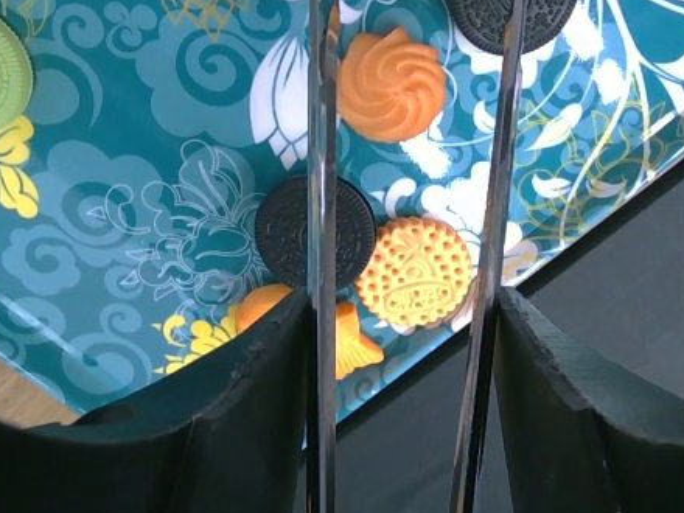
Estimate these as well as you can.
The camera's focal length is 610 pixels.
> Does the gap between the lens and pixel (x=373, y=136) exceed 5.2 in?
Yes
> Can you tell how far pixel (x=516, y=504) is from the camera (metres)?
Approximately 0.12 m.
